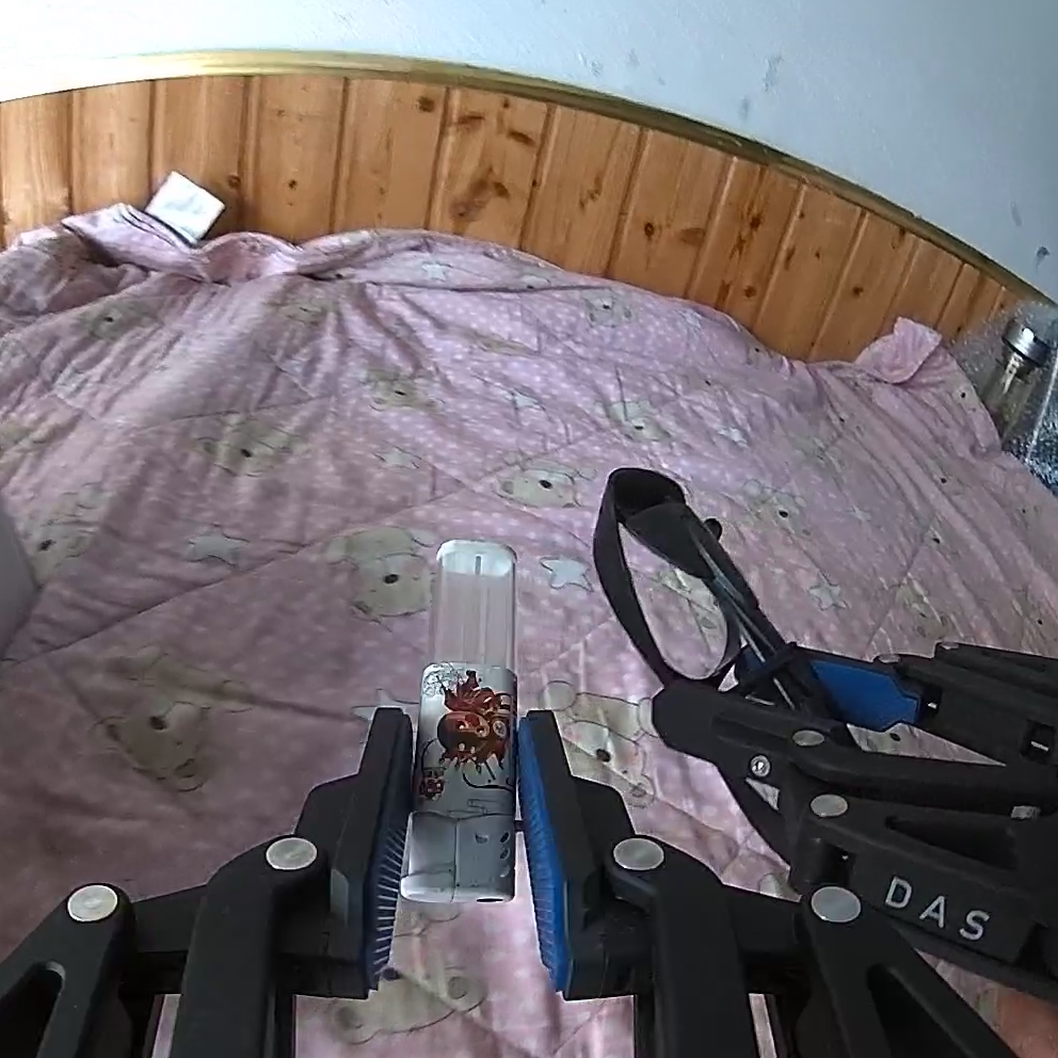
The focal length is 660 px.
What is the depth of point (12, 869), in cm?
17.4
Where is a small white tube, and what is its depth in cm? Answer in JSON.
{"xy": [459, 854], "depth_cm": 11.4}
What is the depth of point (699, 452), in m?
0.465
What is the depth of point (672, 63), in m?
0.462
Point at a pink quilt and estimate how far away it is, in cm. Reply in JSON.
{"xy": [239, 441], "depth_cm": 37.1}
